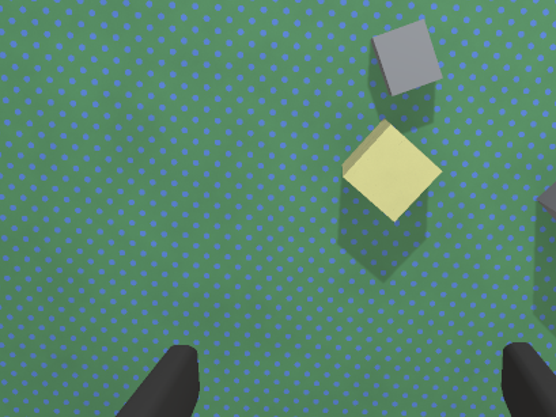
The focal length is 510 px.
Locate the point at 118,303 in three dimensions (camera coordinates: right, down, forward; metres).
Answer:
(-0.105, 0.062, 0.368)

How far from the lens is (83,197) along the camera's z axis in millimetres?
351

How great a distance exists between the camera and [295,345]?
36.2 cm

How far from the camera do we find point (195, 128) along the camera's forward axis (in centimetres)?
33.1

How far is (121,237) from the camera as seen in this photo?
0.355 metres

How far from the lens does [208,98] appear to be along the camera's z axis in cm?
32.5

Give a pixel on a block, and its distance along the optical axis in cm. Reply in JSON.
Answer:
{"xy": [407, 57], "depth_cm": 28.2}

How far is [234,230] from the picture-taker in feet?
1.133

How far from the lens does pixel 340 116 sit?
318 mm

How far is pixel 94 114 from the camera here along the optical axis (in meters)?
0.336

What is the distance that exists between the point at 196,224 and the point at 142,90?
0.092 metres

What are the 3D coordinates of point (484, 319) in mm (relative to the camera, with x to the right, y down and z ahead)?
(141, 76, 343)
